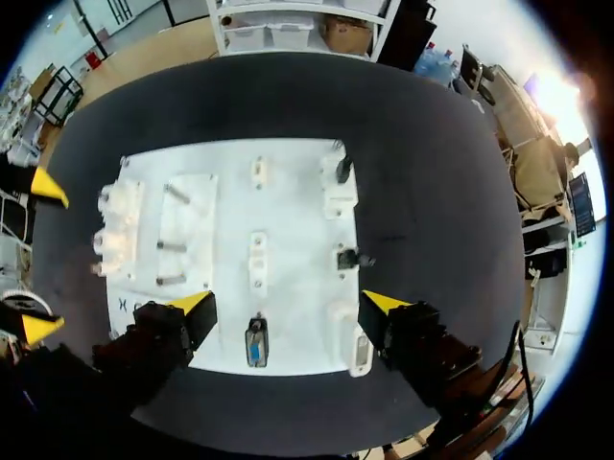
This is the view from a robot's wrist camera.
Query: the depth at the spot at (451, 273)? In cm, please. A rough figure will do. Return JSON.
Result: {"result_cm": 19}
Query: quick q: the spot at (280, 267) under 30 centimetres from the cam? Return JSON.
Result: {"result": true}
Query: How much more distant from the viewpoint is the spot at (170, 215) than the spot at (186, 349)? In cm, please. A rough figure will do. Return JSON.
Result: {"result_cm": 12}
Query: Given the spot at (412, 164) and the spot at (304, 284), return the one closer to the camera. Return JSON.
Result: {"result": "spot at (304, 284)"}
